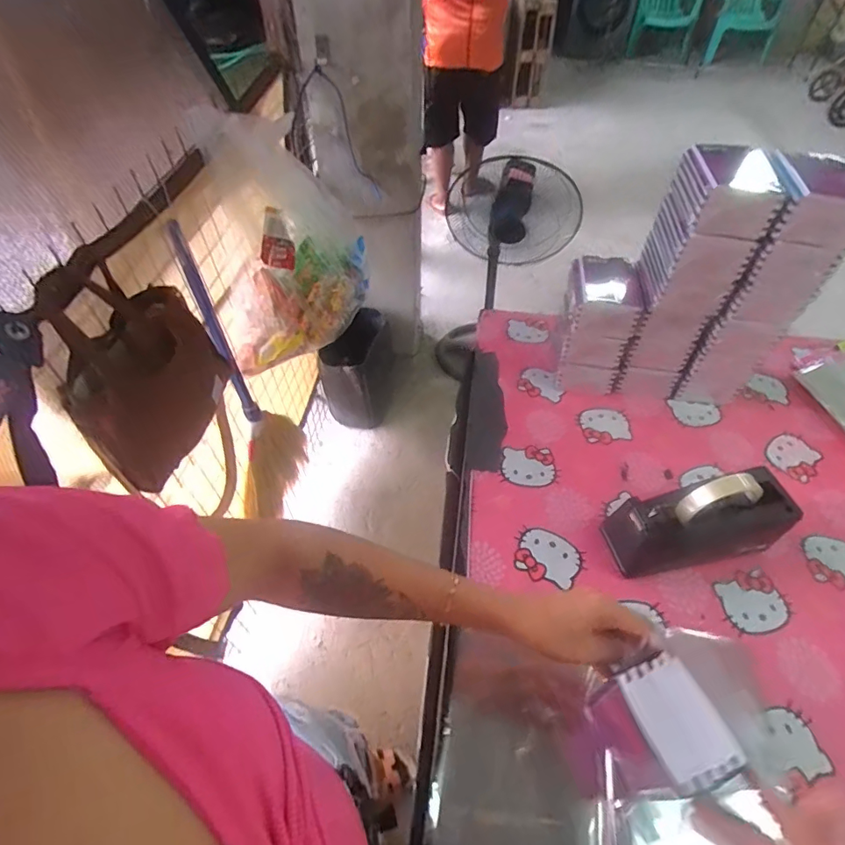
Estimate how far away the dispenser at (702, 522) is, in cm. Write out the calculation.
Edge pixels: (608, 548), (794, 500)
True size ≈ 23.6 cm
Size in pixels = sqrt((794 - 608)^2 + (548 - 500)^2) = 192 px
Focal length ≈ 490 px
Distance from the camera = focal length * true size / size in pixels = 490 * 23.6 / 192 = 60.2 cm
